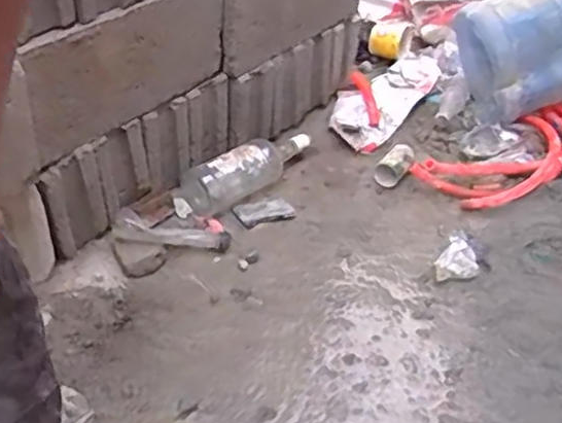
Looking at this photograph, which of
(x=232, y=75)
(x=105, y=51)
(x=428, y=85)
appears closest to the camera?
(x=105, y=51)

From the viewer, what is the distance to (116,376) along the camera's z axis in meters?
0.973

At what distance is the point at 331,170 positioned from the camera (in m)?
1.362

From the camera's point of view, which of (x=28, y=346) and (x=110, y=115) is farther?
(x=110, y=115)

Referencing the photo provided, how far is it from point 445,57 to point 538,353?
858 mm

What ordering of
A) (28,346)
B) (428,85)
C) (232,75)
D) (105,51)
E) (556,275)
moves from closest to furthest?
(28,346), (105,51), (556,275), (232,75), (428,85)

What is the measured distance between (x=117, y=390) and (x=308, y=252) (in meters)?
0.404

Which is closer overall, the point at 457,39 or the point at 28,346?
the point at 28,346

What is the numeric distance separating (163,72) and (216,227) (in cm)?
28.3

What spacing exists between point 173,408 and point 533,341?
1.712 feet

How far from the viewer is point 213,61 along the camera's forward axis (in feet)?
3.851

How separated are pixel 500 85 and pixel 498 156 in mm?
140

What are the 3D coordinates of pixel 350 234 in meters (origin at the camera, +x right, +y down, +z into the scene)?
(0.124, 0.040, 1.221)

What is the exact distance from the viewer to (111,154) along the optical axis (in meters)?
1.084

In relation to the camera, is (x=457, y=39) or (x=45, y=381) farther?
(x=457, y=39)

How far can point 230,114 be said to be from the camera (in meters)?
1.272

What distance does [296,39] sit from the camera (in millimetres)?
1296

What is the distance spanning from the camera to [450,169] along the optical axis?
1332 millimetres

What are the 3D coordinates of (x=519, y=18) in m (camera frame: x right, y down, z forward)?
(0.458, -0.373, 1.310)

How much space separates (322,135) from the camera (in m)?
1.431

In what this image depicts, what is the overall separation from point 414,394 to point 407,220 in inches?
14.93

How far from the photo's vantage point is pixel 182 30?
1.076 meters

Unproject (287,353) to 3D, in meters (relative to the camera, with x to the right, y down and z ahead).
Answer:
(0.009, 0.212, 1.023)
